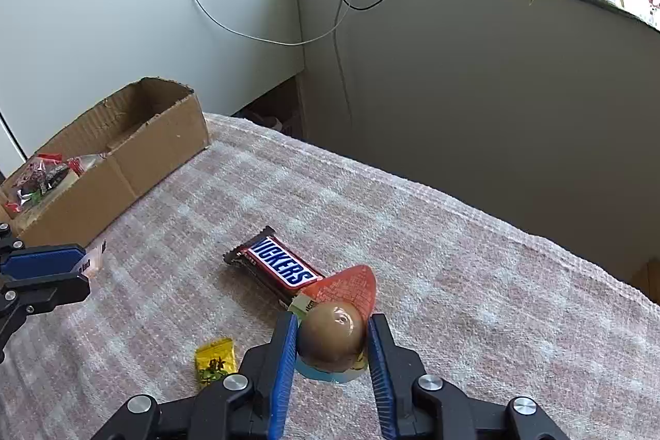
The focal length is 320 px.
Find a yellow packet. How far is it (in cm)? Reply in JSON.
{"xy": [216, 361], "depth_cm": 16.8}
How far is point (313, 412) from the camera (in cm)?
15.5
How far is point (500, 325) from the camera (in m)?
0.17
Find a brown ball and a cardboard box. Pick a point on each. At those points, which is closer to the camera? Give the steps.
Brown ball: pixel (333, 329), depth: about 11.0 cm
Cardboard box: pixel (150, 126), depth: about 23.5 cm
Compare the depths: 11.0 < 23.5
Closer: brown ball
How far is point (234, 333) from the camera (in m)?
0.19
